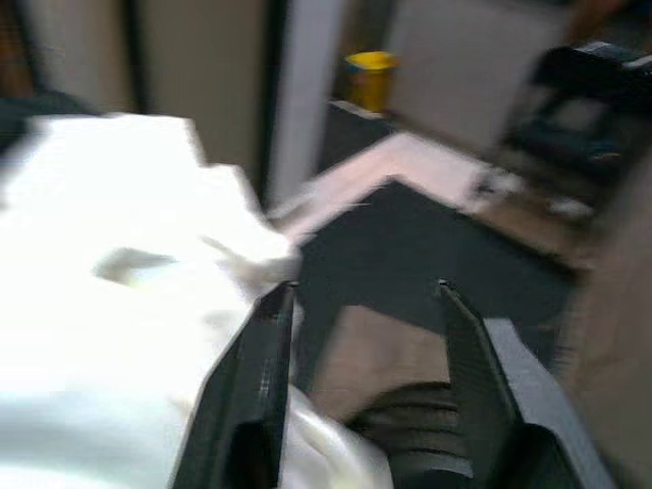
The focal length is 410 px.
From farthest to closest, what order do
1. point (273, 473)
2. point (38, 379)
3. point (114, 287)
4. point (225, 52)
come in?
1. point (225, 52)
2. point (114, 287)
3. point (38, 379)
4. point (273, 473)

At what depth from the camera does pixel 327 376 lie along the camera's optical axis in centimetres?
91.4

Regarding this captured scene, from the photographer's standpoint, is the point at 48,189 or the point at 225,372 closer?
the point at 225,372

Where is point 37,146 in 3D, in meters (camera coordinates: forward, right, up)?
(0.191, -0.136, 0.044)

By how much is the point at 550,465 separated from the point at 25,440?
109mm

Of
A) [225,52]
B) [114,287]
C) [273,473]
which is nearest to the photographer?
[273,473]

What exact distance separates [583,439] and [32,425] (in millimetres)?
113

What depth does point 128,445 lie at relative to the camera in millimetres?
99

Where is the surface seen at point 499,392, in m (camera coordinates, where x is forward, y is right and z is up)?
(0.071, 0.030, -0.027)

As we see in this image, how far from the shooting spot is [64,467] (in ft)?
0.31

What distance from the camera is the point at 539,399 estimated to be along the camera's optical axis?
0.07m

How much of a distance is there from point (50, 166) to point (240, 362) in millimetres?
163

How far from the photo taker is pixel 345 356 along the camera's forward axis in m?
0.96

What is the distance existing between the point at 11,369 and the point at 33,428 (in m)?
0.01

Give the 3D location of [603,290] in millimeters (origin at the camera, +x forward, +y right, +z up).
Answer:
(1040, 714, -134)

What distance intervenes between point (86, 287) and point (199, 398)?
3.48 inches

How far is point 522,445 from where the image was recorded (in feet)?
0.22

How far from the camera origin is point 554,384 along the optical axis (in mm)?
72

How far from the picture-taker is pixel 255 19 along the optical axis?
87.8cm

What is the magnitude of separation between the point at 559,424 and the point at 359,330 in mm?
976

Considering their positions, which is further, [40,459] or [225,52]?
[225,52]

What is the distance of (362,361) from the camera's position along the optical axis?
956 mm

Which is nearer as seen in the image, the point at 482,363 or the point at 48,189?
the point at 482,363
